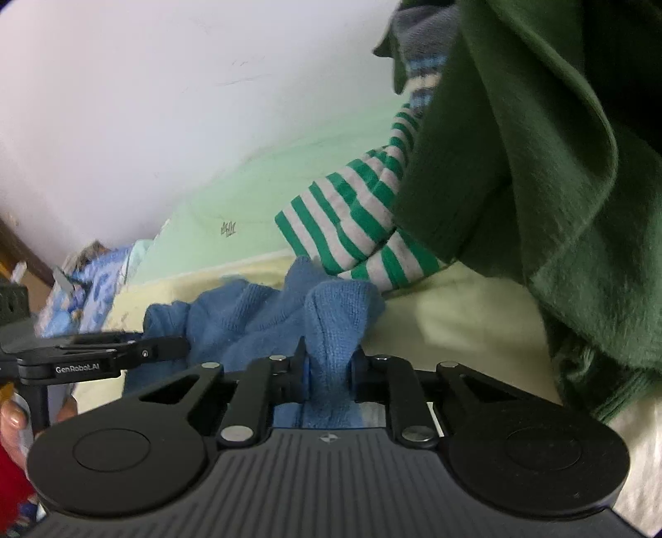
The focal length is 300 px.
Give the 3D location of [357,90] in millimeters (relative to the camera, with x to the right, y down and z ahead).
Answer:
(34, -212, 323)

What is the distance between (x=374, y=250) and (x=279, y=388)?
11.5cm

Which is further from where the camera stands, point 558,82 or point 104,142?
point 104,142

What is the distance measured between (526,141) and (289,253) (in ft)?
0.650

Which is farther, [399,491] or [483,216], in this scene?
[483,216]

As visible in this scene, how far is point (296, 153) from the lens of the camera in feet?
1.198

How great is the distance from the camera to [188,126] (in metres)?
0.412

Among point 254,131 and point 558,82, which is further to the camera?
point 254,131

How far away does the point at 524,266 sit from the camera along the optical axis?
8.0 centimetres

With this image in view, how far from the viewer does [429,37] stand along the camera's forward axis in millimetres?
140

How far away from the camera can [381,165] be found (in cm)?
20.0

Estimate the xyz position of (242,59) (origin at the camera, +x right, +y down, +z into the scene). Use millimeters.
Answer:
(-110, -264, 314)

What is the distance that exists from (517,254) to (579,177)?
4.6cm

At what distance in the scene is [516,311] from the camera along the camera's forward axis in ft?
0.422

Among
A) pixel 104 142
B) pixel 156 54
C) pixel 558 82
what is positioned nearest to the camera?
pixel 558 82

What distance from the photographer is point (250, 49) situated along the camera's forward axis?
0.987 ft

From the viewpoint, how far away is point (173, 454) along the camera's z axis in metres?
0.044

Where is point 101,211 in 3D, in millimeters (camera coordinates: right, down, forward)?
(-624, -155, 663)

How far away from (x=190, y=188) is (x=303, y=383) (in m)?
0.534

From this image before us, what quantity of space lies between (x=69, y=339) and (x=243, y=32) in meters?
0.376

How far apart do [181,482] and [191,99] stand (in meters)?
0.474

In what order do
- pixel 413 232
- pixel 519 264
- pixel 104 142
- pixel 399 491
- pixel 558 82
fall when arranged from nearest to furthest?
pixel 399 491, pixel 558 82, pixel 519 264, pixel 413 232, pixel 104 142

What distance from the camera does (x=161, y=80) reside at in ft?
1.137
